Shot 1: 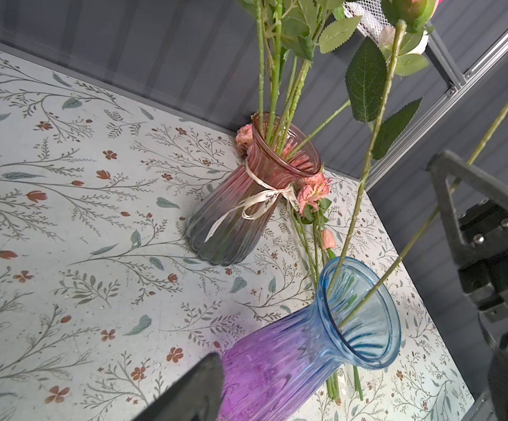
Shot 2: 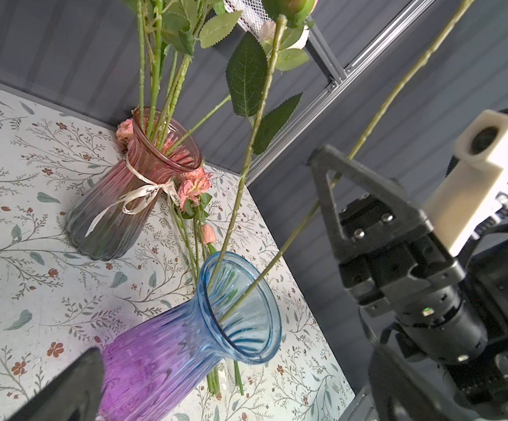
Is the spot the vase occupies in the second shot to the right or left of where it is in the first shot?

left

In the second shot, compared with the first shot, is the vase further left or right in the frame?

left

